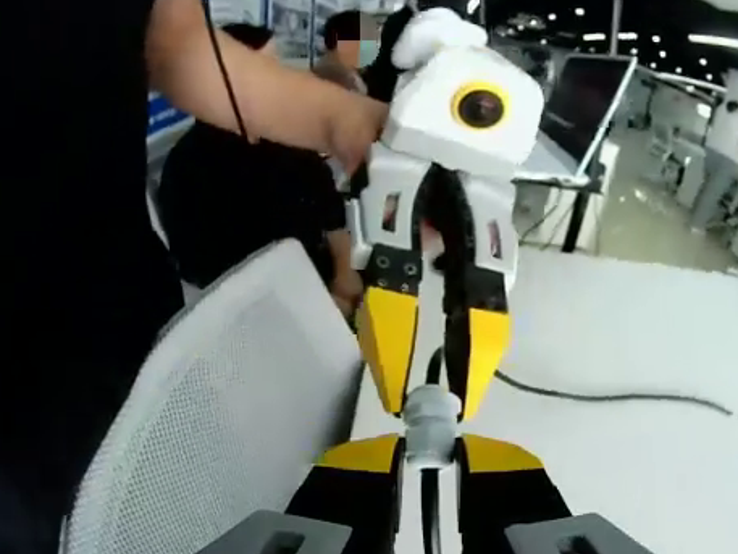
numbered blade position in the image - Numbered blade not found
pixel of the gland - [431, 428]
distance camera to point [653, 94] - 321.4cm
